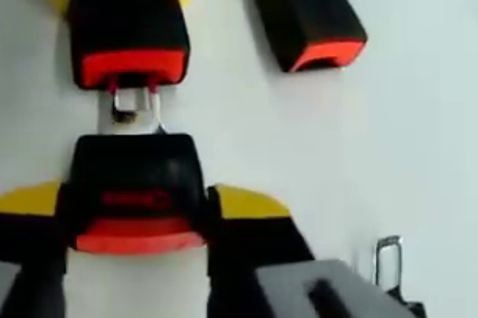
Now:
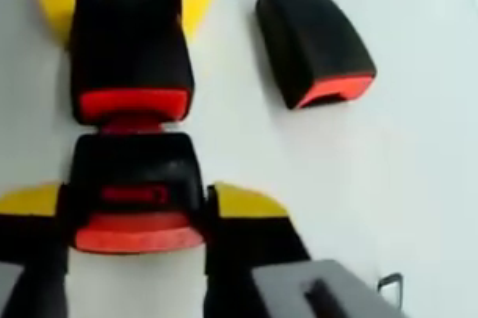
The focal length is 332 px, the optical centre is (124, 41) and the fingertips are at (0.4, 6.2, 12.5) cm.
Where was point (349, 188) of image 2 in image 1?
[343, 150]
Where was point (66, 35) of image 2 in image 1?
[65, 5]
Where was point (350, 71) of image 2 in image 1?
[341, 36]
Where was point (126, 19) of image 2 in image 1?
out of view
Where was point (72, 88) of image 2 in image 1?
[73, 55]
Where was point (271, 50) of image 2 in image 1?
[265, 17]
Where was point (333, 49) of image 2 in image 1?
[325, 16]
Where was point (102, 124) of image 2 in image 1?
[102, 88]
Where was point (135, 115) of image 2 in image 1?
[134, 76]
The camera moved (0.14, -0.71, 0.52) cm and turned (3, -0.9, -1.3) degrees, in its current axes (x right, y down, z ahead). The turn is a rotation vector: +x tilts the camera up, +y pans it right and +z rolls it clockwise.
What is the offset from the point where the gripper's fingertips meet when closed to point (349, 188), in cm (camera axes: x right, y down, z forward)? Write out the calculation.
In image 1: (343, 150)
Lens distortion: too large to triangulate
Estimated depth ≈ 12.8 cm
Right of the camera ≈ 11.4 cm
Down from the camera ≈ 7.5 cm
Offset = (right, down, depth) - fingertips = (11.4, 7.5, 12.8) - (0.4, 6.2, 12.5) = (11.0, 1.3, 0.3) cm
Between the fingers? no
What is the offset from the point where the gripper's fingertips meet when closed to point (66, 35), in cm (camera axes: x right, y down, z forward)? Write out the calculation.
In image 1: (65, 5)
Lens distortion: small
With the camera's turn undone = (65, 5) rotated by (-3, 0.9, 1.3) degrees = (71, 21)
Parallax in y = 21 - 35 = -14 px
Pixels from centre = 21 - 41 = -20 px
Depth = (focal length · move down - pixels from centre · move ahead) / parallax = (332 · (-0.71) - (-20) · 0.52) / (-14) = (-235.72 - (-10.4)) / (-14) = -225.32 / (-14) = 16.1 cm
Right of the camera = (x - centre x) · depth / focal length = (66 - 124) · 16.1 / 332 = -2.8 cm
Down from the camera = (y - centre y) · depth / focal length = (35 - 41) · 16.1 / 332 = -0.3 cm
Offset = (right, down, depth) - fingertips = (-2.8, -0.3, 16.1) - (0.4, 6.2, 12.5) = (-3.2, -6.5, 3.6) cm
Between the fingers? no
